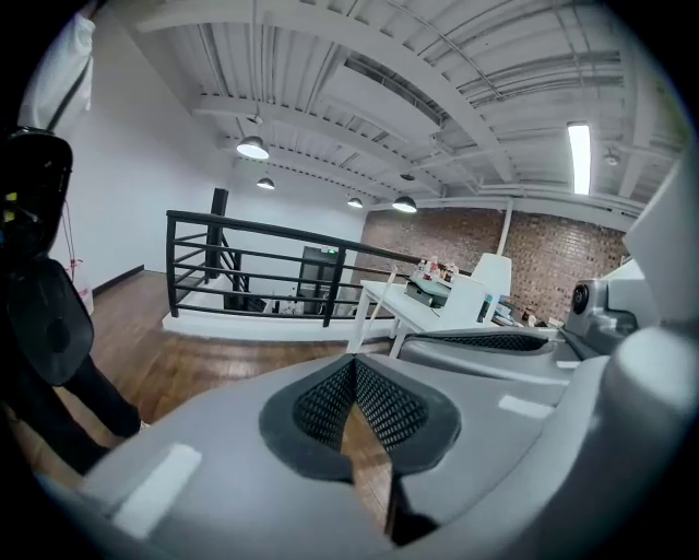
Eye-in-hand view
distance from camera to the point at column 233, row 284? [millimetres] 3340 millimetres
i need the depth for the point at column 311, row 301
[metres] 1.475 metres
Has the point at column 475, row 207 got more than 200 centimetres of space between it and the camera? yes
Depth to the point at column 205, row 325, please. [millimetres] 1093 millimetres
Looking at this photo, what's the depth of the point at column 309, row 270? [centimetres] 651.7 centimetres
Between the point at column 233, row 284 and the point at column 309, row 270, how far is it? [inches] 133.0 inches
